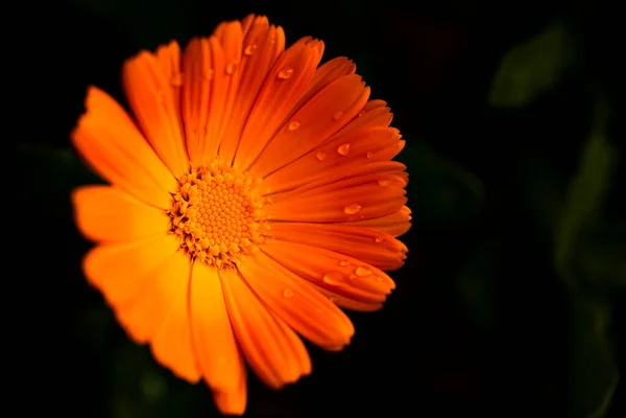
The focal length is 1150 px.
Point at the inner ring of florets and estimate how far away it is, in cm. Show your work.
Position in the image: (217, 214)
Edge pixels: (205, 166), (231, 264)
Apparent span = sqrt((231 - 205)^2 + (264 - 166)^2) = 101 px
Real span ≈ 1.5 cm
Depth = focal length * real span / apparent span = 1150 * 1.5 / 101 = 17.1 cm
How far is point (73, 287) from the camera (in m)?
0.179
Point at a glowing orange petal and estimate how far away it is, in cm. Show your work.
Position in the image: (251, 77)
Edge pixels: (224, 161), (266, 18)
Apparent span = sqrt((266 - 224)^2 + (161 - 18)^2) = 149 px
Real span ≈ 2.0 cm
Depth = focal length * real span / apparent span = 1150 * 2.0 / 149 = 15.4 cm
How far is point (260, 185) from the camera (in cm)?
17.7
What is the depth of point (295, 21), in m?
0.195
